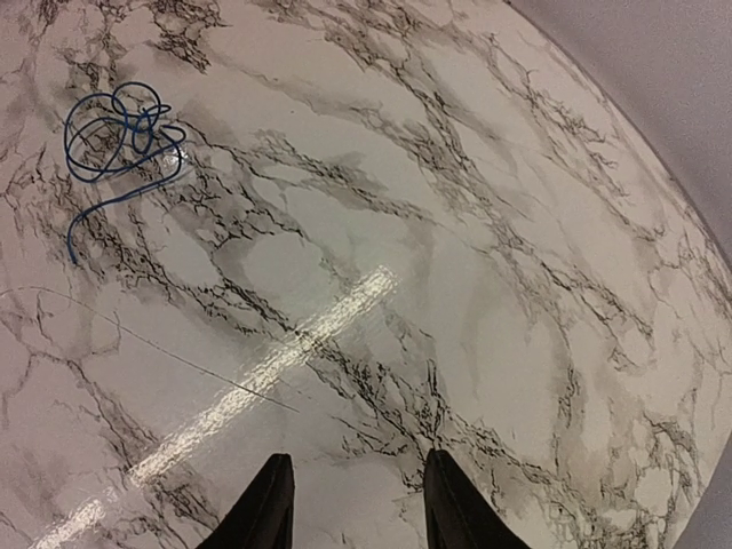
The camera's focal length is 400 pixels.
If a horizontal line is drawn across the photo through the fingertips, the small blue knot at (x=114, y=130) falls above it.
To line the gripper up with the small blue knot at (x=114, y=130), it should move 16.9 cm left and 7.6 cm up.
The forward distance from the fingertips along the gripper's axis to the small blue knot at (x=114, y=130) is 18.8 cm.
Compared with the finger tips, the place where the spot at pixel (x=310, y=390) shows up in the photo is higher.
